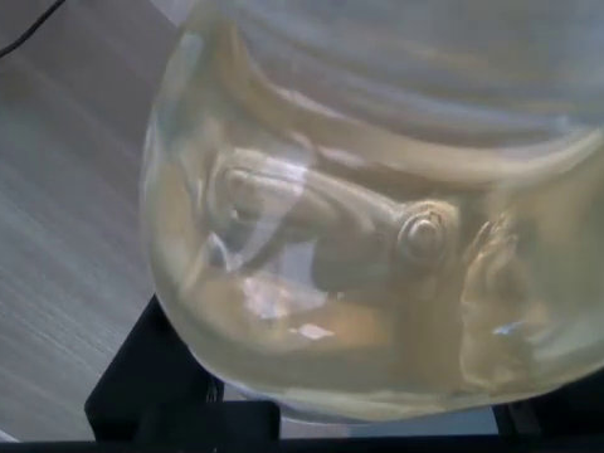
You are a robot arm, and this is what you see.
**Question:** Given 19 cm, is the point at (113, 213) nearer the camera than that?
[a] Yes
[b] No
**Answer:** [b] No

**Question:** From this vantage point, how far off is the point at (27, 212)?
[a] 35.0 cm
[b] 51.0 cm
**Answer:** [a] 35.0 cm

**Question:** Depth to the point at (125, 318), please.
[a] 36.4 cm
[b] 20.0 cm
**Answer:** [a] 36.4 cm

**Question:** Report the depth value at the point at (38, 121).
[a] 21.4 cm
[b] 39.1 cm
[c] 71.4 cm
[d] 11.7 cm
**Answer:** [b] 39.1 cm

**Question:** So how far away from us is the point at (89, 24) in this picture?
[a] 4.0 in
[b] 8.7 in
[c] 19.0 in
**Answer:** [c] 19.0 in

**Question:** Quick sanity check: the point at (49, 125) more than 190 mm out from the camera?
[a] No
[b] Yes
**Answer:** [b] Yes

